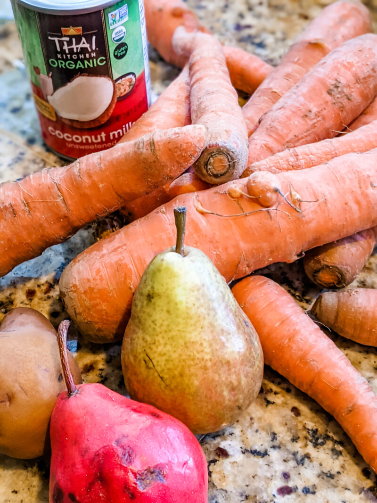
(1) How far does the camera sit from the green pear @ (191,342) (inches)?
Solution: The green pear @ (191,342) sits about 13.7 in away.
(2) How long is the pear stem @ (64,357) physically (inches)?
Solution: My estimate is 1.4 in.
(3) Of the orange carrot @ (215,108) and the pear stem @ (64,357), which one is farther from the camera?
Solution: It's the orange carrot.
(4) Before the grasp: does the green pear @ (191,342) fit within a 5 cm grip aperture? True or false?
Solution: False.
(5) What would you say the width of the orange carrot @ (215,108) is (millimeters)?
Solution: Best guess: 28 mm.
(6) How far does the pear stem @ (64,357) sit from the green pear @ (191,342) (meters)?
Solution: They're about 0.060 m apart.
